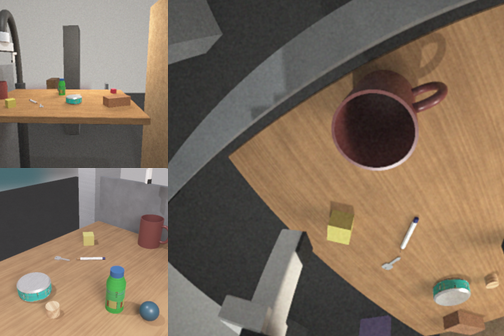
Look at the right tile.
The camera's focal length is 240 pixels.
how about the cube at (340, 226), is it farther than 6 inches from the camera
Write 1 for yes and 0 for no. 1
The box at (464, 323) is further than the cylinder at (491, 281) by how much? around 3.8 inches
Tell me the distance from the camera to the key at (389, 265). around 18.0 inches
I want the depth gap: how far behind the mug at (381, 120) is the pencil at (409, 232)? around 3.5 inches
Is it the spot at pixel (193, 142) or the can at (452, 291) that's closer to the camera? the spot at pixel (193, 142)
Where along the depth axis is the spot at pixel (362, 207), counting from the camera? around 15.5 inches
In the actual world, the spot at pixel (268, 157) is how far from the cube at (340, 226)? around 6.2 inches
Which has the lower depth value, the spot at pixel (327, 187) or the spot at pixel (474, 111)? the spot at pixel (474, 111)
